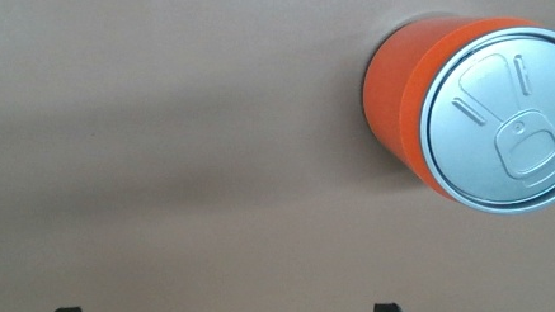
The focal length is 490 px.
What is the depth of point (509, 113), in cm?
41.9
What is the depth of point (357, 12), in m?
0.60
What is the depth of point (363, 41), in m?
0.61
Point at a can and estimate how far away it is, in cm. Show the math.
Position in the image: (492, 105)
Edges: (484, 210), (488, 17)
Size in the image = √((488 - 484)² + (210 - 17)²) = 193 px
Physical size ≈ 17.1 cm
Depth = focal length × physical size / size in the image = 490 × 17.1 / 193 = 43.4 cm
